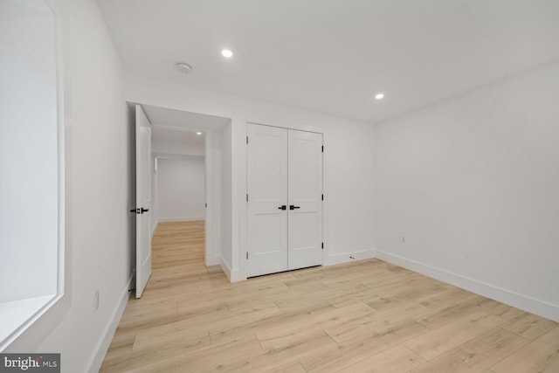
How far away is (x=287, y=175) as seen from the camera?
118 inches

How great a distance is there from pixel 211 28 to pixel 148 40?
1.94ft

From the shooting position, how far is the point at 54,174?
2.83 ft

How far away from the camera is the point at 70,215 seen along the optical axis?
959 mm

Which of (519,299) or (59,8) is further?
(519,299)

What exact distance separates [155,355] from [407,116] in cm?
410

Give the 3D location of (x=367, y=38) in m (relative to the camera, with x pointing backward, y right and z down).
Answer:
(-1.65, 0.72, -1.21)

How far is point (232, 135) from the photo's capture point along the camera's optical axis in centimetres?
264

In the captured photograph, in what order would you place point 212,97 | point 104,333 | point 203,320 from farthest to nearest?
point 212,97
point 203,320
point 104,333

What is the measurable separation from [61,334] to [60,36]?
1.34m

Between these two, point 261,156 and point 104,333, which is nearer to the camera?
point 104,333

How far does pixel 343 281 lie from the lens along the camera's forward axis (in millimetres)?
2656

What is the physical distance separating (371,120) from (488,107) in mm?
1515

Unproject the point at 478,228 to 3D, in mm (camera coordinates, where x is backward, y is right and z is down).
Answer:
(-2402, 2360, 498)

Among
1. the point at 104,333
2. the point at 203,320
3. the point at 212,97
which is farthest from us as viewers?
the point at 212,97

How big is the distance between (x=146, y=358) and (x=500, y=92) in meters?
4.12

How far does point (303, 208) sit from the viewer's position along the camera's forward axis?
310cm

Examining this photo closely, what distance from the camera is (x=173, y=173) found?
7.64 m

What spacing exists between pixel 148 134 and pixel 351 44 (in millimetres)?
2589

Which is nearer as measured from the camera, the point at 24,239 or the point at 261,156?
the point at 24,239

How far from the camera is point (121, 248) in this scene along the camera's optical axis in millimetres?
2027

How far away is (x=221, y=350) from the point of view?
59.0 inches

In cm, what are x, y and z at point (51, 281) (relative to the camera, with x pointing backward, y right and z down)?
(-86, -97, 41)
